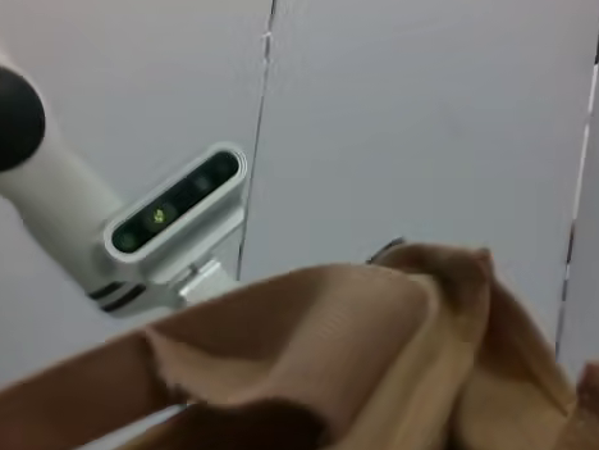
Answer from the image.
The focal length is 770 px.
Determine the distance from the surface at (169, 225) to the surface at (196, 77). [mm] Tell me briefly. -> Just about 523mm.
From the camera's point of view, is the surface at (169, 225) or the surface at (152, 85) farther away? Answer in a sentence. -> It would be the surface at (152, 85).
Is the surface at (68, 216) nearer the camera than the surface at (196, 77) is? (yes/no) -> yes
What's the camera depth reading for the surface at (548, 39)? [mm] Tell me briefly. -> Around 949mm.
